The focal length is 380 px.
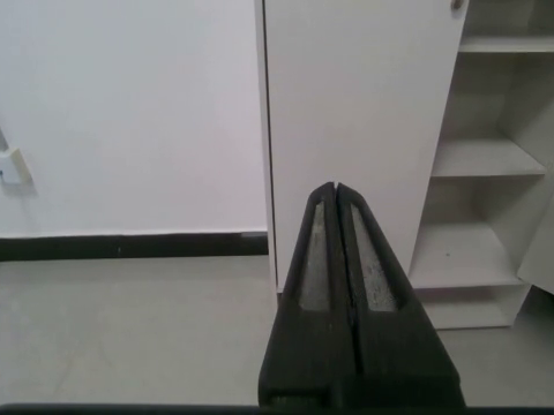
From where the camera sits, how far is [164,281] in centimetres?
86.4

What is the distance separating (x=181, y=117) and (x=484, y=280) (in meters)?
0.652

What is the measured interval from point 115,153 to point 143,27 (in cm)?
25.5

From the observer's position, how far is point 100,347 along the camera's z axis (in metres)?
0.742

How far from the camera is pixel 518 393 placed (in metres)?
0.643

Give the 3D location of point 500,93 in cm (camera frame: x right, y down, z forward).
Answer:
(42.9, -21.9, 69.3)

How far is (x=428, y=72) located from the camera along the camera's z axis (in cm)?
44.9

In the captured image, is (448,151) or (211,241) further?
(211,241)

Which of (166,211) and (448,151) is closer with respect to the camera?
(448,151)

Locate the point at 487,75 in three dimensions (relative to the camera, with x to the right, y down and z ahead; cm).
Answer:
(39.3, -24.7, 67.6)

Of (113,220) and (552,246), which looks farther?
(113,220)

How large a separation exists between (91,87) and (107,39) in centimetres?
9.4

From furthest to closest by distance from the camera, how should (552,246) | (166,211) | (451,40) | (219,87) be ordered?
(166,211)
(219,87)
(552,246)
(451,40)

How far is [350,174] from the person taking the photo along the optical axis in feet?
1.737

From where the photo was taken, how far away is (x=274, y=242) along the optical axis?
0.595 m

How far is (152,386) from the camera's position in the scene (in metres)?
0.676

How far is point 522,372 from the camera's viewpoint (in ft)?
2.214

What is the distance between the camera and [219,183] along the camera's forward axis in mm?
822

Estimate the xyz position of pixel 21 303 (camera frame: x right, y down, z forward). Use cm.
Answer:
(-54.3, 20.6, 83.4)

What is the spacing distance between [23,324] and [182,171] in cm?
44.6

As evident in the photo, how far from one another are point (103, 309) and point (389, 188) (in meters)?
0.640

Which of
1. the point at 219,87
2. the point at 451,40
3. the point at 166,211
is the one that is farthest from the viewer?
the point at 166,211

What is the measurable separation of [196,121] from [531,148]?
0.613 m
